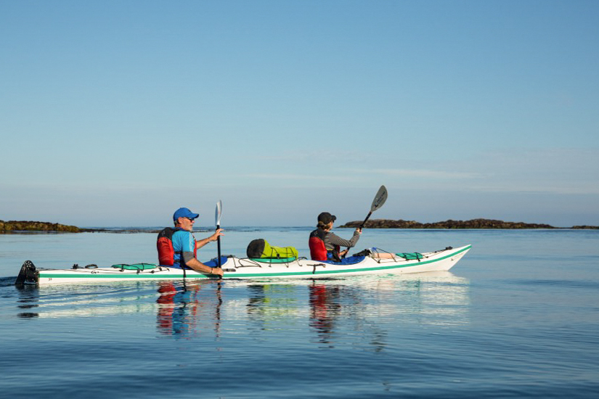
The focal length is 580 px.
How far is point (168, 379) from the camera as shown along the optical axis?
6072mm

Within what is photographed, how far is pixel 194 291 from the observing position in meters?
14.4

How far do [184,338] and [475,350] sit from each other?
4.10 metres

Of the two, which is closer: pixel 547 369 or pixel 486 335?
pixel 547 369

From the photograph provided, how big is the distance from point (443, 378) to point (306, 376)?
146 cm

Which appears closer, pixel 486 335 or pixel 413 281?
pixel 486 335

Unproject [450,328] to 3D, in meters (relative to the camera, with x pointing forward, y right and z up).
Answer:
(9.33, 2.45, -2.11)

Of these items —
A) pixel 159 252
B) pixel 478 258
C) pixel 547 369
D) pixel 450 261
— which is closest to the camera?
pixel 547 369

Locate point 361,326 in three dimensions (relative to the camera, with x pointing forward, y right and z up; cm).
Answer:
(948, 103, -210)

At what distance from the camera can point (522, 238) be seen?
58.8 metres

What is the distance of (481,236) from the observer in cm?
6655

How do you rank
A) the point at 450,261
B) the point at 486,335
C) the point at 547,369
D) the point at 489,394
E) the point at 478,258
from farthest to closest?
the point at 478,258, the point at 450,261, the point at 486,335, the point at 547,369, the point at 489,394

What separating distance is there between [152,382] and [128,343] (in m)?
2.25

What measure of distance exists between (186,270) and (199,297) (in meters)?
2.14

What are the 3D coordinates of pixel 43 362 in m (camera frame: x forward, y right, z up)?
(6.87, -3.04, -1.93)

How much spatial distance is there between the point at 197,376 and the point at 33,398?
1610 mm

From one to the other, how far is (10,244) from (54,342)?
1290 inches

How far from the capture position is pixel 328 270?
55.8 feet

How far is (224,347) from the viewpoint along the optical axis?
7.78 metres

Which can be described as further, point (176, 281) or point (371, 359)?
point (176, 281)

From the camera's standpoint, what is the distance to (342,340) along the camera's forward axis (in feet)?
27.1

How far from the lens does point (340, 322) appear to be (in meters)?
9.93

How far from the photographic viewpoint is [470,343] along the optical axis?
26.6ft
